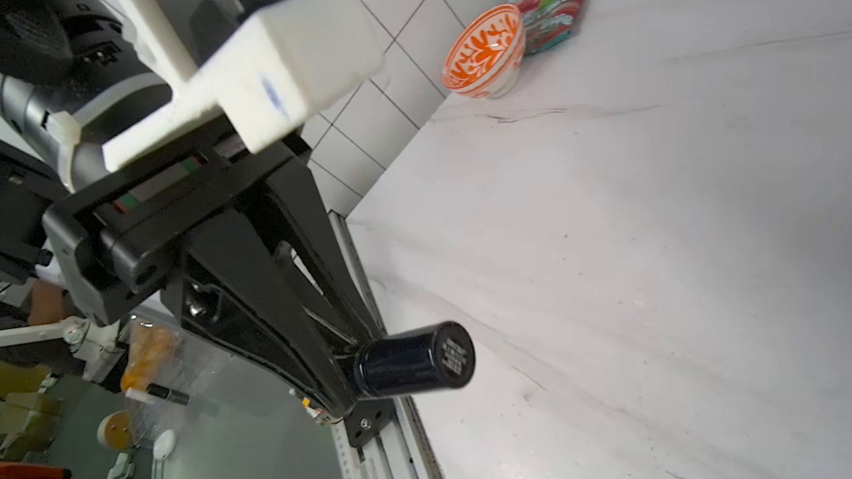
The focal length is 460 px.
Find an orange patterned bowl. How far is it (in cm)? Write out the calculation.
Pixel: (485, 37)
Edge pixels: (473, 97), (499, 6)
Apparent size = √((499 − 473)² + (97 − 6)²) = 95 px
Actual size ≈ 12.0 cm
Distance = focal length × actual size / apparent size = 460 × 12.0 / 95 = 58.1 cm
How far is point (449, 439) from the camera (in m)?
0.451
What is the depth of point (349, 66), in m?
0.102
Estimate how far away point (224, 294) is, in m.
0.142
